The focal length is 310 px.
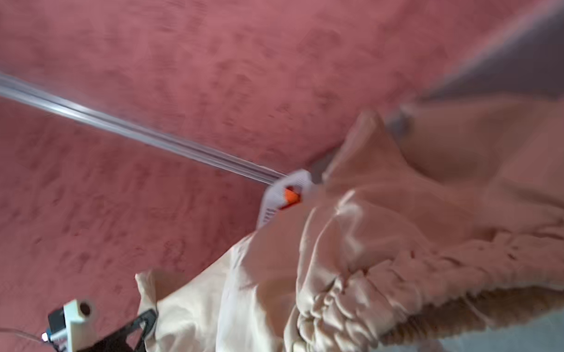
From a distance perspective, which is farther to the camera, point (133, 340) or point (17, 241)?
point (17, 241)

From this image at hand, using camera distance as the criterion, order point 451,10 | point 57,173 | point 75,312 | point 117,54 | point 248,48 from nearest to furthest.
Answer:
point 451,10 < point 75,312 < point 248,48 < point 117,54 < point 57,173

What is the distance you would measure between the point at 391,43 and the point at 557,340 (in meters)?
0.420

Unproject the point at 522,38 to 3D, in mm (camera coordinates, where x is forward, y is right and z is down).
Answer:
(395, 327, -176)

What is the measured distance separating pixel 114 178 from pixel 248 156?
0.354 meters

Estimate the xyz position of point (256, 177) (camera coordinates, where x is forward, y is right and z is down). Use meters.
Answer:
(1.025, -0.075, 0.006)

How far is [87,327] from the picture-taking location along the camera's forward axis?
47.0cm

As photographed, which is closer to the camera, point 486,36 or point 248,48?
point 486,36

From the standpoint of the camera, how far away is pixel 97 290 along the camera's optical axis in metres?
0.793

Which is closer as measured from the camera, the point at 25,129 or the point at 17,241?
the point at 17,241

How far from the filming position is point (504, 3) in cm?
39.0

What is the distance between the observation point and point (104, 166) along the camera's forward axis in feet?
2.875

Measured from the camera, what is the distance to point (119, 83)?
0.747 meters

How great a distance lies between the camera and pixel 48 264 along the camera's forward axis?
0.773 m

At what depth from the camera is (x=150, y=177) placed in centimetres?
91.4

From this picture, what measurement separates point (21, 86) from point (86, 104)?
0.429 ft

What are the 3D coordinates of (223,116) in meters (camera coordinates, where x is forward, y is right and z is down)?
(0.787, -0.135, -0.134)

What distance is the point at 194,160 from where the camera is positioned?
3.203ft

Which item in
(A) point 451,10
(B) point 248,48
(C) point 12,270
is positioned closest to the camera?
(A) point 451,10

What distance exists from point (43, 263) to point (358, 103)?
2.563 feet

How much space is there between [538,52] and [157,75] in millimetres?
666

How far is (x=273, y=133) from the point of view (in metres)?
0.814

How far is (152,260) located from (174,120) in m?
0.348
